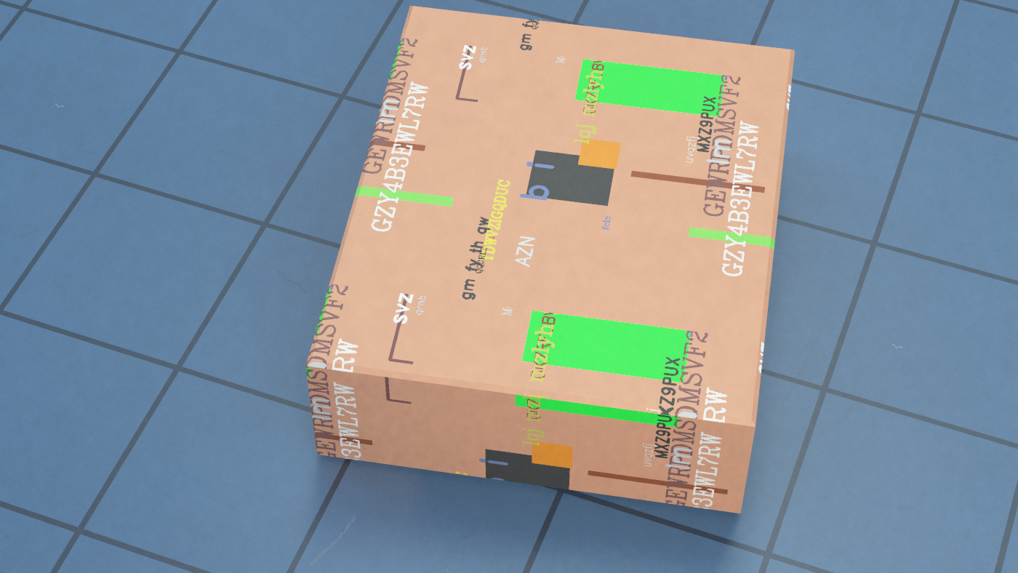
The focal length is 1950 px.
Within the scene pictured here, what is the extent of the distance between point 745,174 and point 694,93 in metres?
0.022

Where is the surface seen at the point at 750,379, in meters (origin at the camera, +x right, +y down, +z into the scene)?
(0.039, 0.015, 0.316)

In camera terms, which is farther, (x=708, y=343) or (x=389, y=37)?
(x=389, y=37)

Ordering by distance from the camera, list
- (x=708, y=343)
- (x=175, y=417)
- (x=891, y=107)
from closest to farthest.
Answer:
1. (x=708, y=343)
2. (x=175, y=417)
3. (x=891, y=107)

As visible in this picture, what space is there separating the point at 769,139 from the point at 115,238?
0.409 feet

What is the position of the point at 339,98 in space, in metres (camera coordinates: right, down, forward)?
(-0.034, -0.038, 0.395)

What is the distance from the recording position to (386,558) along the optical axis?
0.326 metres

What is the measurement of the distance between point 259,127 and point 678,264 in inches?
4.00

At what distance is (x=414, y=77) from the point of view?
360mm

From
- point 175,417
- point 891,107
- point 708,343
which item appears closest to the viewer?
point 708,343

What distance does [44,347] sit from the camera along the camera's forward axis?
355 mm

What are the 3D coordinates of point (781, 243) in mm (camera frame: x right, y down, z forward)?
(52, -8, 371)

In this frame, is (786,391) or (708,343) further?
(786,391)

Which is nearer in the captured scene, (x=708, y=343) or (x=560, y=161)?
(x=708, y=343)

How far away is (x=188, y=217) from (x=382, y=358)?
0.073 m

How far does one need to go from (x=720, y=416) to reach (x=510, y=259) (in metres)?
0.047

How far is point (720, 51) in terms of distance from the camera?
1.197 feet

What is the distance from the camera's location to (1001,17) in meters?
0.410

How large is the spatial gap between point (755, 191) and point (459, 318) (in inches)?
2.31

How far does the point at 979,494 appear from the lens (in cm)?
33.5

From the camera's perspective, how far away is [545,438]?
0.324 m

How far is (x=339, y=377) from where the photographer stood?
320mm

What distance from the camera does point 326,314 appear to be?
1.066 ft
